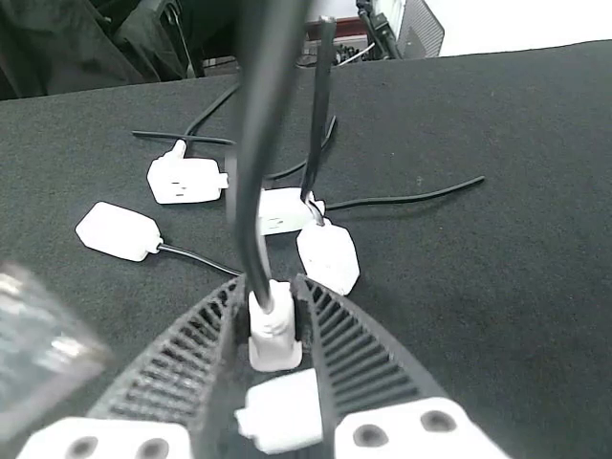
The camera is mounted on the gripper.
I'd like the distance from the camera to the point at column 43, row 114.
(A) 365 mm (B) 1299 mm (C) 689 mm
A
Tell me how far into the scene the point at column 438, row 27 sits, measured from the camera.
(A) 3523 mm (B) 763 mm (C) 1639 mm
B
Determine the distance from the point at column 426, row 323 to the point at column 74, row 194.
(A) 264 mm (B) 141 mm
A
Is the point at column 411, row 91 nearer than 200 mm to the camera or not?
(A) Yes (B) No
B
Between the point at column 60, row 203 and the point at column 426, row 323, what's closest to the camera?
(A) the point at column 426, row 323 (B) the point at column 60, row 203
A
When you look at this picture and think about how far things are from the camera, which would you say is nearer, the point at column 74, row 194 or the point at column 359, row 301?
(A) the point at column 74, row 194 (B) the point at column 359, row 301
B
